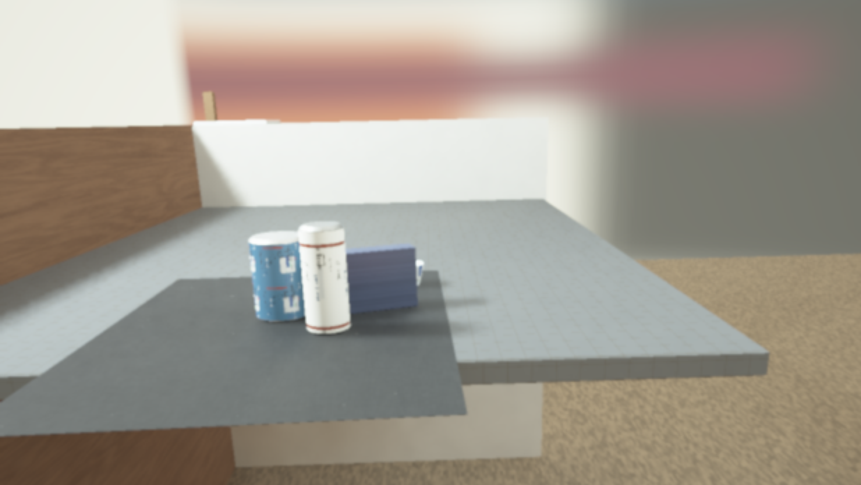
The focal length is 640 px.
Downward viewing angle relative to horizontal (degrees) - 10 deg
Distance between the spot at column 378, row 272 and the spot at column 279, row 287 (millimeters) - 133 mm
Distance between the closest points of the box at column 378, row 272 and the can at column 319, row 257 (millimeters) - 35 mm
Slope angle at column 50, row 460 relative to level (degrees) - 90 deg
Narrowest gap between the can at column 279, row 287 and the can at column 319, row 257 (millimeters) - 34 mm
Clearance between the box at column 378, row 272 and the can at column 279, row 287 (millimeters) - 30 mm
